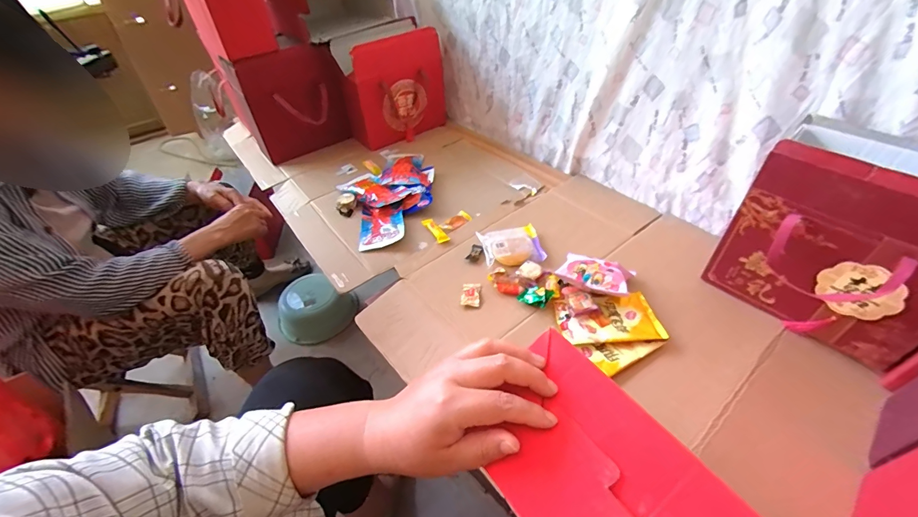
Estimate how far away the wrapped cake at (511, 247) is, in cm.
77.5
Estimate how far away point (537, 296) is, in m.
0.67
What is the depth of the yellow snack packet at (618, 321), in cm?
63.9
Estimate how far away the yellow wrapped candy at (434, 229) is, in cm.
82.7
